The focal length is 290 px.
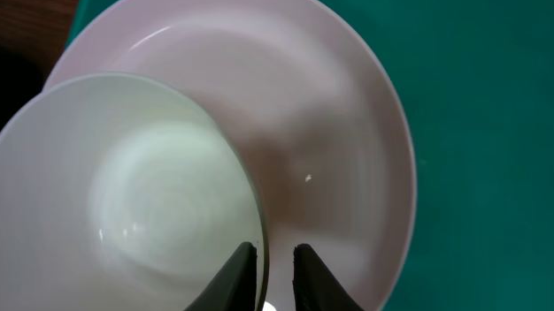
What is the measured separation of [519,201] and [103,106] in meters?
0.179

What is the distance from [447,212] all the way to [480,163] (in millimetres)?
25

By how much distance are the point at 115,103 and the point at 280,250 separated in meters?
0.099

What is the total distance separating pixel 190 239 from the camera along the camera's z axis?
0.445ft

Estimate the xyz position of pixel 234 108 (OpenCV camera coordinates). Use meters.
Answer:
(-0.021, -0.024, 0.143)

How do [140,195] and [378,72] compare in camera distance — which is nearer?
[378,72]

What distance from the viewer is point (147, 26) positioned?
0.480 ft

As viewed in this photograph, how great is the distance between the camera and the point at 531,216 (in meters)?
0.118

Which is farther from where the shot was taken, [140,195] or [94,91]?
[140,195]

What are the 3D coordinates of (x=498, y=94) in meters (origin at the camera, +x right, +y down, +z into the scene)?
(0.094, -0.026, 0.122)

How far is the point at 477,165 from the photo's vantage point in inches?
4.82

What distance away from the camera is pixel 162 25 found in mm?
147

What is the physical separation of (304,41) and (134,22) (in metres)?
0.088

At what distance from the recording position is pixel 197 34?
0.147 m

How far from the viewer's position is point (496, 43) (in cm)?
12.3

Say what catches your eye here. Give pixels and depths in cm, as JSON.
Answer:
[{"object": "white bowl", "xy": [126, 199], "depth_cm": 13.8}]

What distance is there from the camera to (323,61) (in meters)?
0.127
